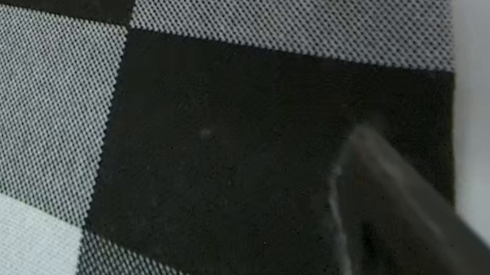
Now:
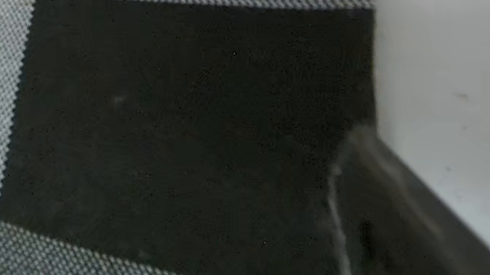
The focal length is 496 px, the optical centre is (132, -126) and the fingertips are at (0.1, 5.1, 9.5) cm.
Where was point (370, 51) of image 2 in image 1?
[450, 113]
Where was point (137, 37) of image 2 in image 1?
[225, 76]
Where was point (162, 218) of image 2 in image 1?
[245, 247]
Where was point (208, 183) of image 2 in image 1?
[290, 219]
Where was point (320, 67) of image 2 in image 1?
[402, 123]
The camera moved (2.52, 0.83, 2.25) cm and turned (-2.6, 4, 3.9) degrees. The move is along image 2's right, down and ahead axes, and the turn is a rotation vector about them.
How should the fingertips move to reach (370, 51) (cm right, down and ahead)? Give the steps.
In image 1: (450, 113)
Lens distortion: small
Without the rotation = (450, 113) rotated by (2.6, -4, -3.9) degrees = (411, 57)
Disparity in x = 411 - 370 = 41 px
Pixels from centre = 411 - 132 = 279 px
Depth = (focal length * move right - pixels from centre * move ahead) / disparity = (496 * 2.52 - 279 * 2.25) / 41 = (1249.92 - 627.75) / 41 = 622.17 / 41 = 15.2 cm
Right of the camera ≈ 7.3 cm
Down from the camera ≈ 5.1 cm
From the fingertips = (right, down, depth) - fingertips = (7.3, 5.1, 15.2) - (0.1, 5.1, 9.5) = (7.2, 0.0, 5.7) cm
Would closing now pinch that exact spot? no
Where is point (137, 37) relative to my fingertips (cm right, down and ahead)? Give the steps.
In image 1: (225, 76)
Lens distortion: small
Without the rotation = (225, 76) rotated by (2.6, -4, -3.9) degrees = (201, 43)
Disparity in x = 201 - 137 = 64 px
Pixels from centre = 201 - 132 = 69 px
Depth = (focal length * move right - pixels from centre * move ahead) / disparity = (496 * 2.52 - 69 * 2.25) / 64 = (1249.92 - 155.25) / 64 = 1094.67 / 64 = 17.1 cm
Right of the camera ≈ 0.2 cm
Down from the camera ≈ 5.3 cm
From the fingertips = (right, down, depth) - fingertips = (0.2, 5.3, 17.1) - (0.1, 5.1, 9.5) = (0.1, 0.2, 7.6) cm
Would closing now pinch that exact spot? no
